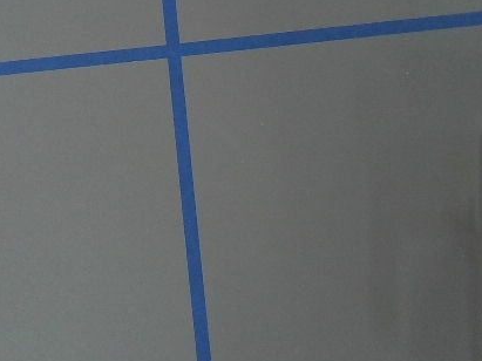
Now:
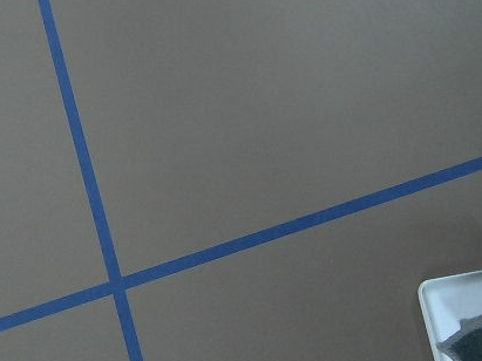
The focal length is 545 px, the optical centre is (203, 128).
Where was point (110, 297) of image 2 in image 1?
[165, 60]
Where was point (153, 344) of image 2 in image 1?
[200, 115]
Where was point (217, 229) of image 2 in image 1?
[292, 14]
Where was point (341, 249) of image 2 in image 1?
[422, 62]
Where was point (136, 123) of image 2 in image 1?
out of view
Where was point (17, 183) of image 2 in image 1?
out of view
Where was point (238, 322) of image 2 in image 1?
[294, 113]
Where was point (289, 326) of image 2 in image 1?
[346, 128]
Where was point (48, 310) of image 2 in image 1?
[97, 60]
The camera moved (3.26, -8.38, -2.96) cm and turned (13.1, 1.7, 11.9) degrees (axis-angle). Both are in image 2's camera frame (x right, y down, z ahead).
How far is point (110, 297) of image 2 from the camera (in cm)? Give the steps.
Same point in image 1: (165, 60)
Lens distortion: small
Without the rotation = (165, 60) rotated by (-13.1, -1.7, -11.9) degrees = (148, 195)
Disparity in y = 195 - 297 = -102 px
Pixels from centre = 195 - 128 = 67 px
Depth = (focal length * move down - pixels from centre * move ahead) / disparity = (545 * (-8.38) - 67 * (-2.96)) / (-102) = (-4567.1 - (-198.32)) / (-102) = -4368.78 / (-102) = 42.8 cm
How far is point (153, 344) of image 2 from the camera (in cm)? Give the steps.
Same point in image 1: (200, 115)
Lens distortion: small
Without the rotation = (200, 115) rotated by (-13.1, -1.7, -11.9) degrees = (194, 243)
Disparity in y = 243 - 344 = -101 px
Pixels from centre = 243 - 128 = 115 px
Depth = (focal length * move down - pixels from centre * move ahead) / disparity = (545 * (-8.38) - 115 * (-2.96)) / (-101) = (-4567.1 - (-340.4)) / (-101) = -4226.7 / (-101) = 41.8 cm
